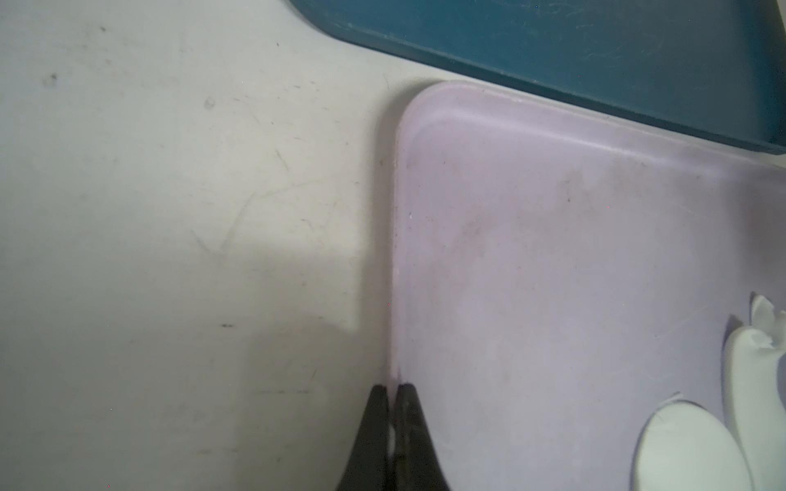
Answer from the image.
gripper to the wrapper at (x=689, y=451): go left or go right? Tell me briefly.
From the hand's current position, the wrapper at (x=689, y=451) is to the right.

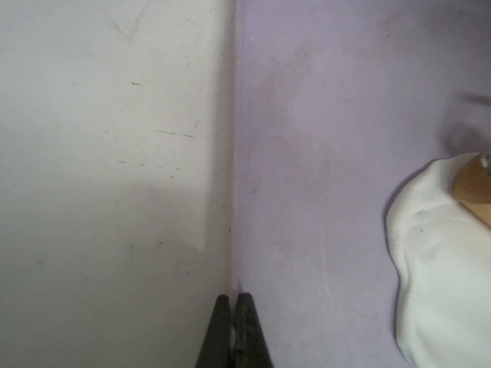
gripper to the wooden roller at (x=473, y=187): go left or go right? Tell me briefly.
From the hand's current position, the wooden roller at (x=473, y=187) is to the right.

